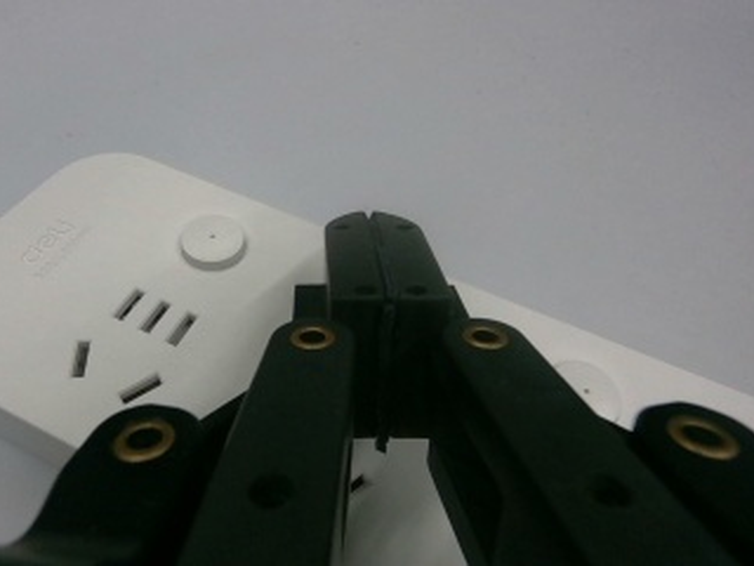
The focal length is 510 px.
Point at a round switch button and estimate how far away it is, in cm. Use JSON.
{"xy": [213, 244], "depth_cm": 11.4}
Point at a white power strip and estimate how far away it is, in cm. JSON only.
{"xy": [107, 319], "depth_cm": 10.2}
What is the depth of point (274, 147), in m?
0.190
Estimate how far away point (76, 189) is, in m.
0.123
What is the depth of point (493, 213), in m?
0.179
